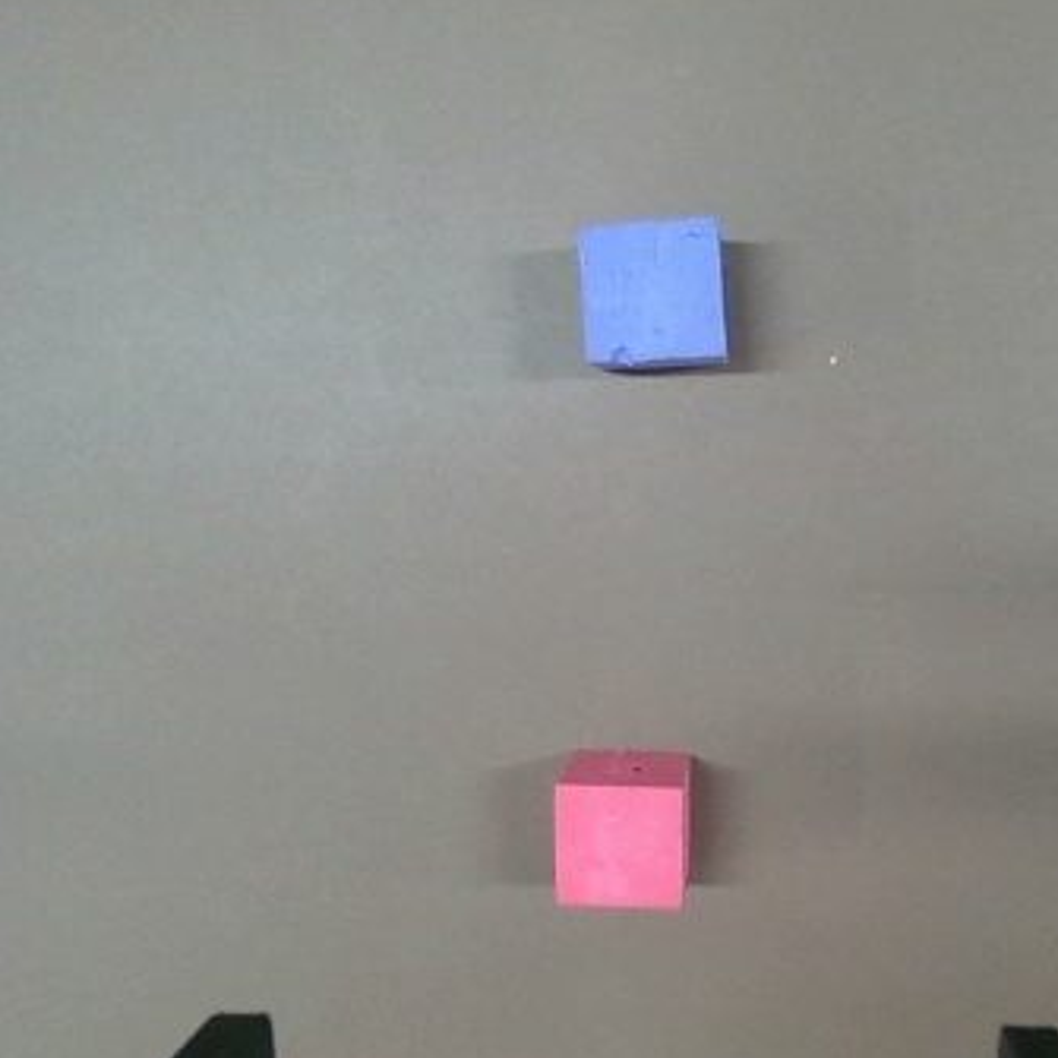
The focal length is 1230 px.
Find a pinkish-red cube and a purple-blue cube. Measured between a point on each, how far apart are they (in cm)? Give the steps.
Pinkish-red cube: pixel (623, 800), depth ≈ 56.3 cm
Purple-blue cube: pixel (652, 273), depth ≈ 52.4 cm
Offset across the image ≈ 23.2 cm
Depth offset = 56.3 - 52.4 = 3.9 cm
Straight-line distance = √(offset across the image² + depth offset²) = √(23.2² + 3.9²) = 23.5 cm
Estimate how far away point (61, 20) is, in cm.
56.8
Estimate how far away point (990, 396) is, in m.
0.586
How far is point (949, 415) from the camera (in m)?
0.588
